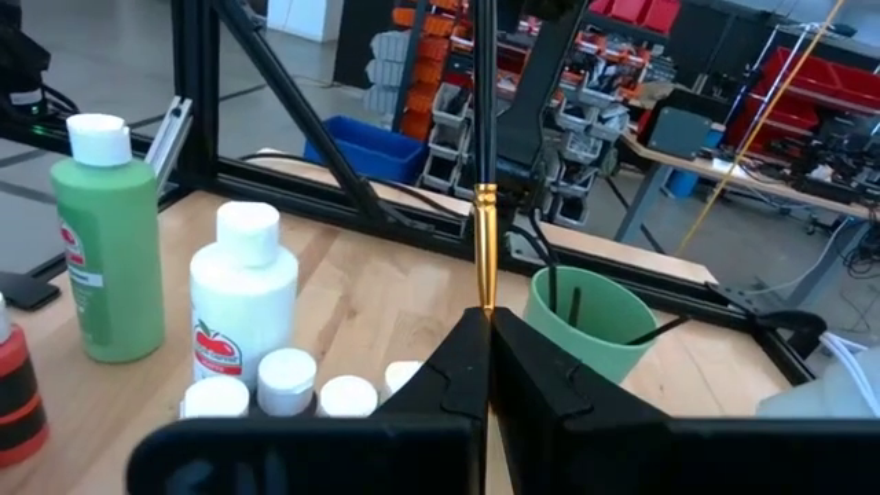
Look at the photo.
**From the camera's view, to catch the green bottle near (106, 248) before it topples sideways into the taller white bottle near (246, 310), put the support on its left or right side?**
Right

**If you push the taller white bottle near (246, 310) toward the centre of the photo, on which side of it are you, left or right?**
Left

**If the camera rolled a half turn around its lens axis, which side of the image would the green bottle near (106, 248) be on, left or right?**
Right

